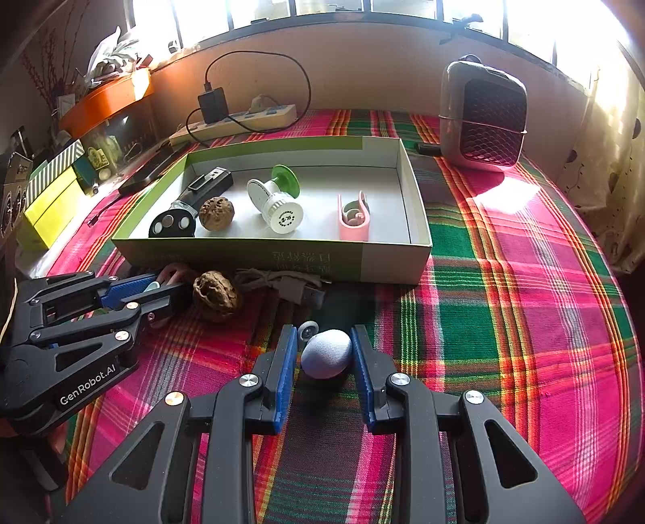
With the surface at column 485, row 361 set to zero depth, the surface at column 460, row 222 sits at 0.072m.
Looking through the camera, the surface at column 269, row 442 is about 0.096m away.
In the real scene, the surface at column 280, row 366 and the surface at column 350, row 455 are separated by 0.057m, point to point.
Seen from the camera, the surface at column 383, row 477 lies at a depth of 0.081m.
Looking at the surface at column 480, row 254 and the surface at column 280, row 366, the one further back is the surface at column 480, row 254.
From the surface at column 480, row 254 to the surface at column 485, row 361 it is 0.085m.
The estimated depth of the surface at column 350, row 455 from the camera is 0.090m.
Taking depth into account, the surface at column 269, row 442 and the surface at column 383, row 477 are 0.057m apart.
